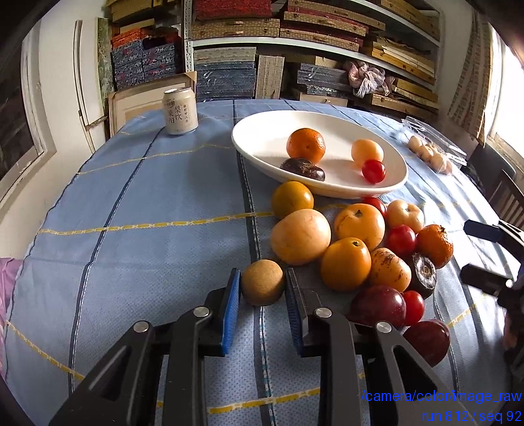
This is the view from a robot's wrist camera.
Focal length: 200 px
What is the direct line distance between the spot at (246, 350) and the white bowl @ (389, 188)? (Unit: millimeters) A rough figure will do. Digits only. 197
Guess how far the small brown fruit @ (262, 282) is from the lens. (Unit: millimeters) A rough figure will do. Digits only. 110
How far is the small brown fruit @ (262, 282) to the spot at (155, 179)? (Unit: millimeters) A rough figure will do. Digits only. 211
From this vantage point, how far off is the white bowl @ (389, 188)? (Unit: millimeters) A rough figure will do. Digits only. 179
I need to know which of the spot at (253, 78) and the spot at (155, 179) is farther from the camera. spot at (253, 78)
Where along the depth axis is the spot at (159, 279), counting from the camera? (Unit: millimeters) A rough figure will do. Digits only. 142
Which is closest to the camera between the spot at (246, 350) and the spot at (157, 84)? spot at (246, 350)
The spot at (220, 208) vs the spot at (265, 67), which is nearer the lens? spot at (220, 208)
